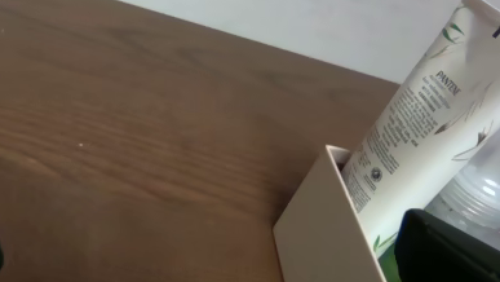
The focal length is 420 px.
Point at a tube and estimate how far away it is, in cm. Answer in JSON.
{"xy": [487, 62], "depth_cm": 20.5}
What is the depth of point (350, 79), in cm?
62.9
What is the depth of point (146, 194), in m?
0.326
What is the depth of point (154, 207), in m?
0.318
